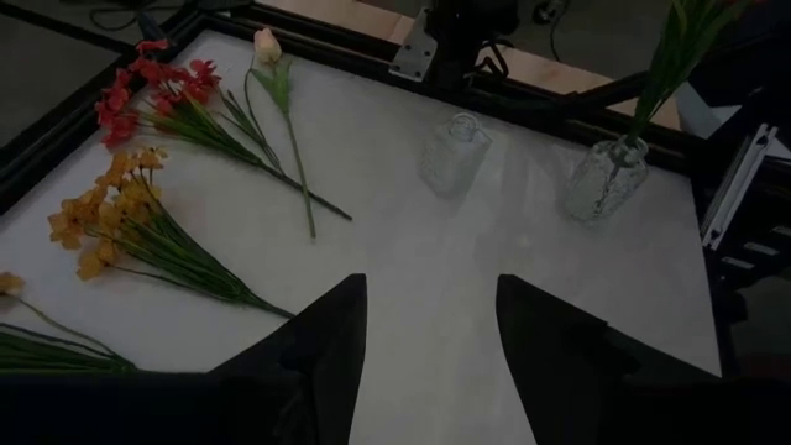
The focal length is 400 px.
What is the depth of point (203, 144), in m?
0.462
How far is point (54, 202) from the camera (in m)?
0.402
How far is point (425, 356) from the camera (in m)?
0.369
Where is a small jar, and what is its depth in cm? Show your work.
Pixel: (454, 153)
Edge pixels: (434, 192), (471, 114)
Apparent size = sqrt((471 - 434)^2 + (192 - 114)^2) = 86 px
True size ≈ 9.8 cm
Distance from the camera = focal length * true size / apparent size = 400 * 9.8 / 86 = 45.6 cm
